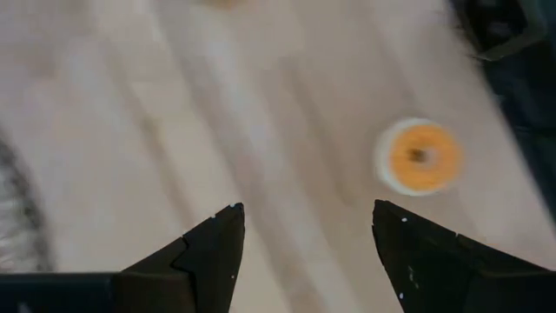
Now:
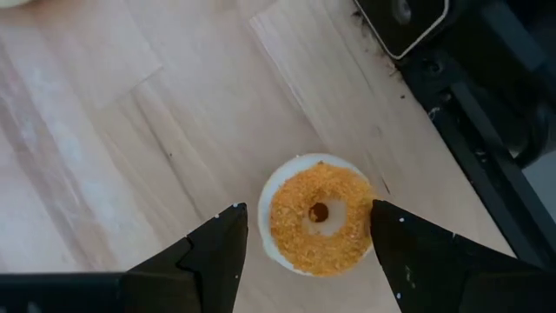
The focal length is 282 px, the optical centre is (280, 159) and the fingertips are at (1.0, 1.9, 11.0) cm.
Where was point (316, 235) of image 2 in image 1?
[417, 168]
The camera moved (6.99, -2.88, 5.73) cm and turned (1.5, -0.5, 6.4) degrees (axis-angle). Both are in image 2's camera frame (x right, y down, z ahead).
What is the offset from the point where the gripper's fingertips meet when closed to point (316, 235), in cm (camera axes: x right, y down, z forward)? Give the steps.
Match in image 1: (417, 168)
Lens distortion: small
Corrected for the turn = (417, 168) rotated by (-1.5, 0.5, -6.4) degrees = (421, 160)
Shift in x = 421 − 316 = 105 px
Pixels from centre = 421 − 280 = 141 px
Depth = (focal length × move right − pixels from centre × move ahead) ÷ shift = (282 × 6.99 − 141 × 5.73) ÷ 105 = (1971.18 − 807.93) ÷ 105 = 1163.25 ÷ 105 = 11.1 cm
Right of the camera = (x − centre x) × depth ÷ focal length = (316 − 280) × 11.1 ÷ 282 = 1.4 cm
Down from the camera = (y − centre y) × depth ÷ focal length = (235 − 159) × 11.1 ÷ 282 = 3.0 cm
Offset = (right, down, depth) − fingertips = (1.4, 3.0, 11.1) − (1.0, 1.9, 11.0) = (0.4, 1.1, 0.1) cm
If I closed now, would that point be between the fingertips? maybe
